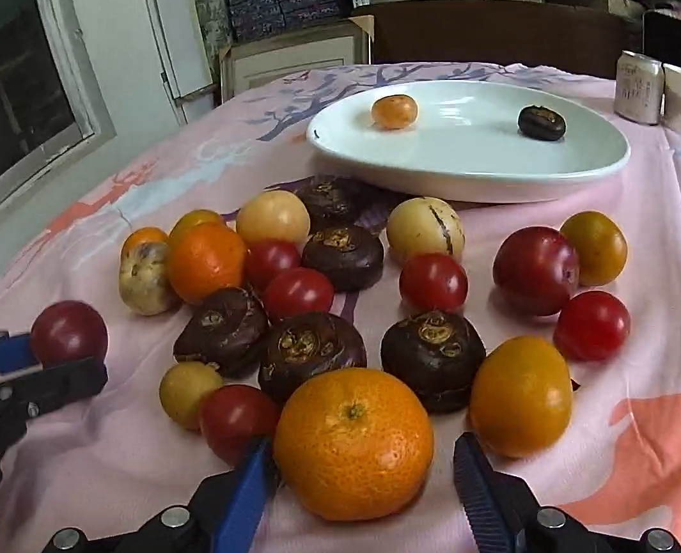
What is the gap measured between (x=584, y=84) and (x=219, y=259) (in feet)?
2.004

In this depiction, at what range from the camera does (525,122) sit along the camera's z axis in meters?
0.304

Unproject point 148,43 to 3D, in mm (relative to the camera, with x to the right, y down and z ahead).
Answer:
(-735, -924, 1185)

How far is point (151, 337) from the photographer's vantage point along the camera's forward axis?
0.199 metres

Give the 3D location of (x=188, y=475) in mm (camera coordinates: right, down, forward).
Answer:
(-60, 73, 128)

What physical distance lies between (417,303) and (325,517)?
94mm

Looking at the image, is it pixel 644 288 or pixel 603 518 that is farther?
pixel 644 288

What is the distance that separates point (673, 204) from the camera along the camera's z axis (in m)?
0.215

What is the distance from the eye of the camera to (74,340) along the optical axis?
14.2 cm

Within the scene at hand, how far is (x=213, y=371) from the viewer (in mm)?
149

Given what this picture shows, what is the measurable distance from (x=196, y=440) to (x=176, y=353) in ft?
0.133

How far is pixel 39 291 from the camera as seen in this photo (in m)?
0.270

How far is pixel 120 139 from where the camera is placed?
121.6cm

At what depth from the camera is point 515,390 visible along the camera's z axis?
4.12 inches

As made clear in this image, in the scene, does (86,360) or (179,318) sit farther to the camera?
(179,318)

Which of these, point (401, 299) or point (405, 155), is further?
point (405, 155)

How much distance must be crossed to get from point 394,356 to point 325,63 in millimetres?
1379

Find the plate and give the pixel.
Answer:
[587,169]
